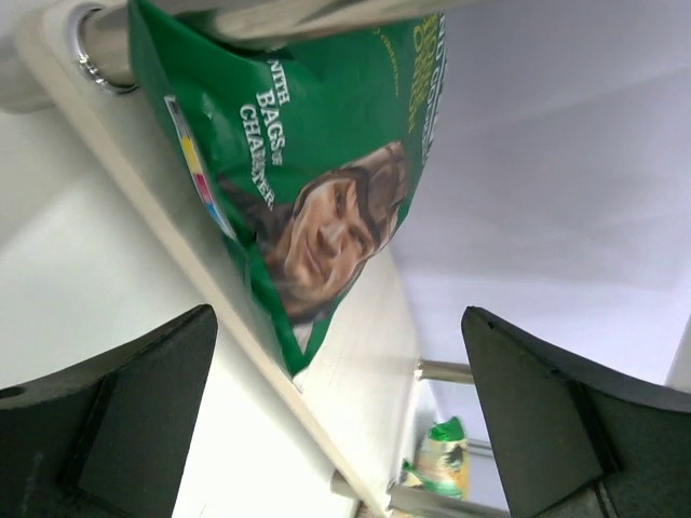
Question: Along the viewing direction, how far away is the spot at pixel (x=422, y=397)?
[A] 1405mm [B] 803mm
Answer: B

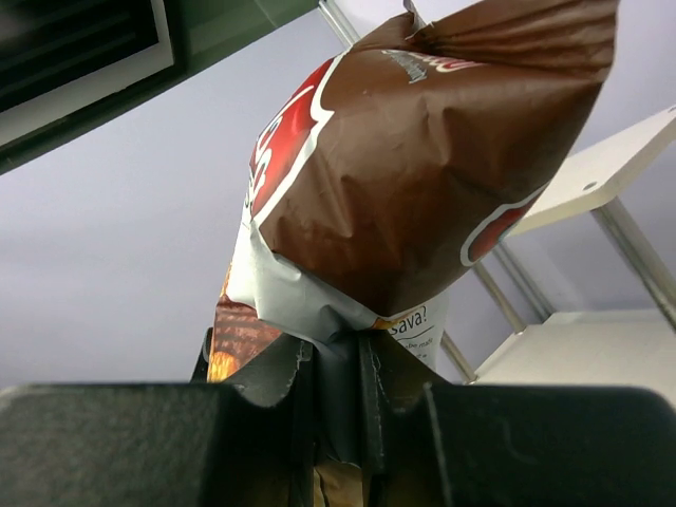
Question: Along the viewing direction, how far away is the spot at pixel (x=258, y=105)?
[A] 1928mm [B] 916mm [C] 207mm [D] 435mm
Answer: B

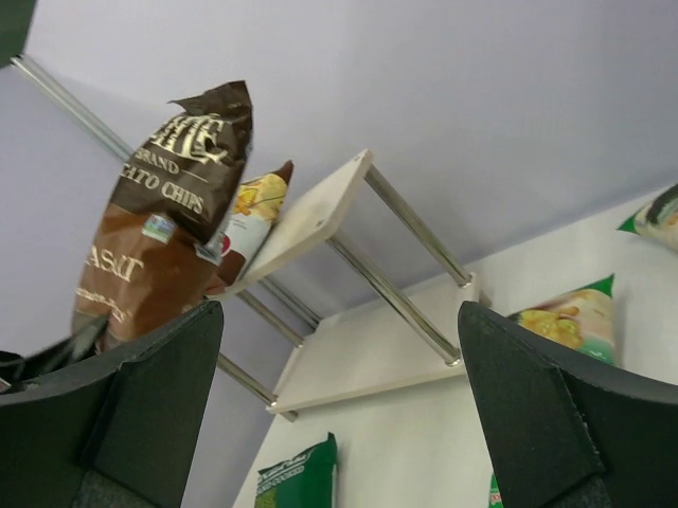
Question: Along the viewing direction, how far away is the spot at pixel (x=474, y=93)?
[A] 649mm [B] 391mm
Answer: A

